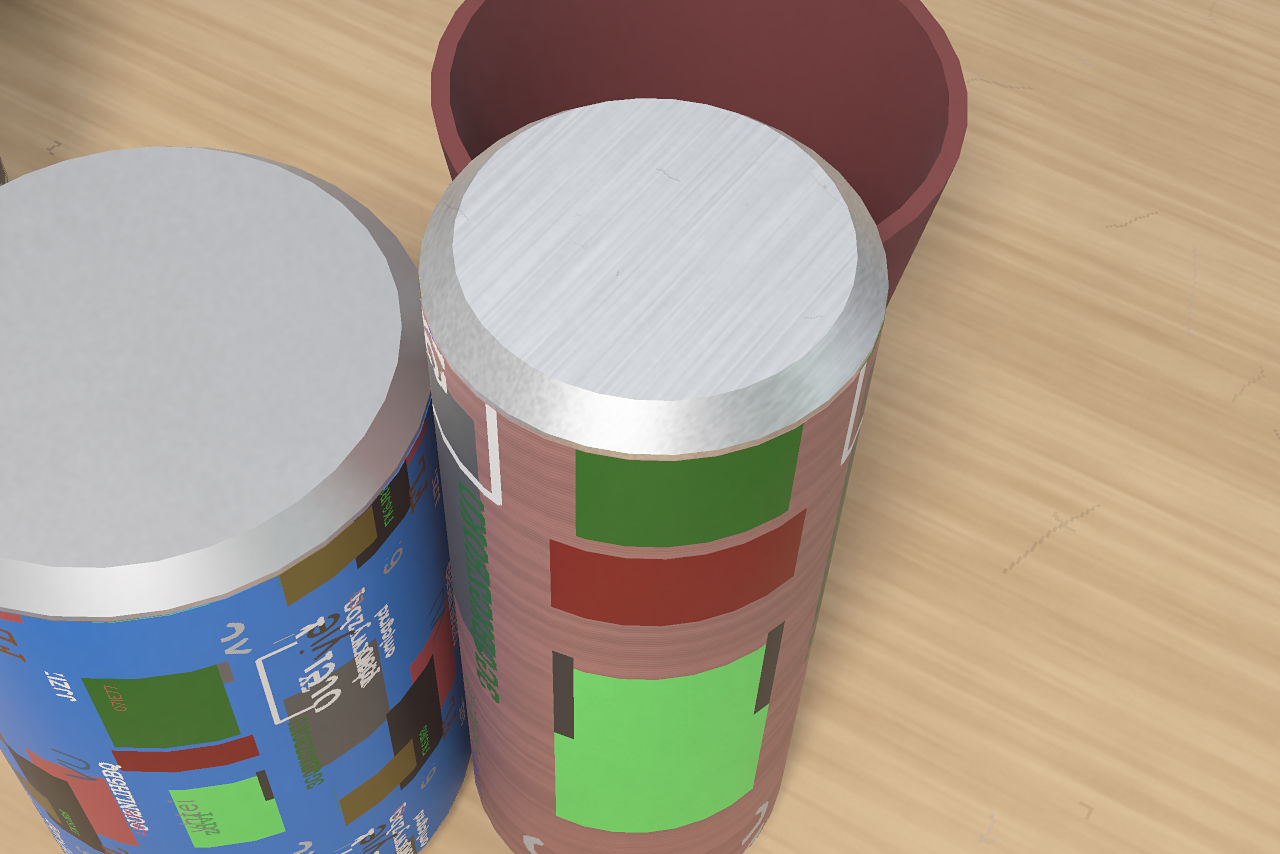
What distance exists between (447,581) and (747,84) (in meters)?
0.124

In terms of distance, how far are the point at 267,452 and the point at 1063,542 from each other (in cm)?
17.8

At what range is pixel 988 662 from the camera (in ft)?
1.035

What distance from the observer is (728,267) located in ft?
0.628

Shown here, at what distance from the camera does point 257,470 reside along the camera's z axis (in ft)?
0.665

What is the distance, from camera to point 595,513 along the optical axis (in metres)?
0.191

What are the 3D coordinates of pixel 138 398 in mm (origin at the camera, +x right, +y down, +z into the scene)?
(-60, -3, 208)

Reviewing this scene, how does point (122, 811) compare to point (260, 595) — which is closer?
point (260, 595)

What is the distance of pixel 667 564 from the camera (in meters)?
0.199

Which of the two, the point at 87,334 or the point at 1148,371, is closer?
the point at 87,334

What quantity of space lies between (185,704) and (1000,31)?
10.96 inches

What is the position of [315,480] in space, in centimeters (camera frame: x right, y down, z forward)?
(-3.8, 0.6, 20.2)

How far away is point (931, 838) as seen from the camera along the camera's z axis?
0.295 metres

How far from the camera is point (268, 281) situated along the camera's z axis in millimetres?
220

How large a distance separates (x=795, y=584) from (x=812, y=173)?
52 millimetres

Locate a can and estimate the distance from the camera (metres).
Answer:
[643,461], 0.182 metres

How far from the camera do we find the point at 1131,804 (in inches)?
11.81
